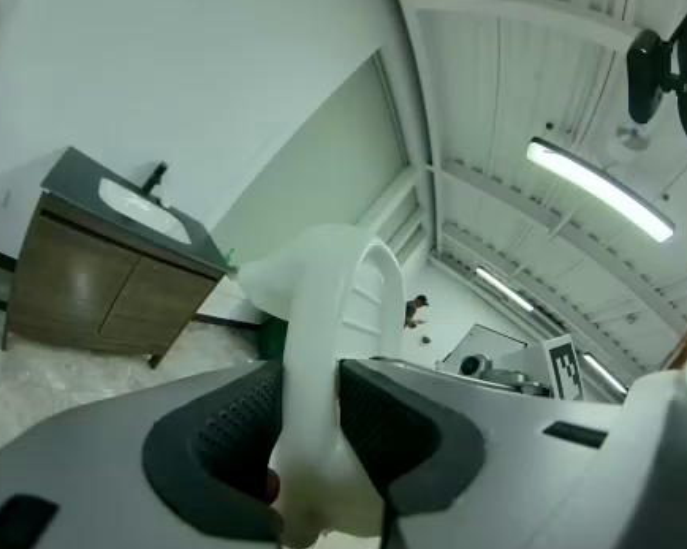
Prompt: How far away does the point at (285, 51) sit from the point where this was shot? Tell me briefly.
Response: Roughly 2.9 feet.

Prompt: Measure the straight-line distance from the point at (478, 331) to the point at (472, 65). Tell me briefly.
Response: Estimated: 10.2 feet.

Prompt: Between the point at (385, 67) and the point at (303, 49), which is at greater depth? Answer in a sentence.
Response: I'd go with the point at (385, 67).

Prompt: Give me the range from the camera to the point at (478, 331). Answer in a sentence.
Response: Its depth is about 10.5 feet.

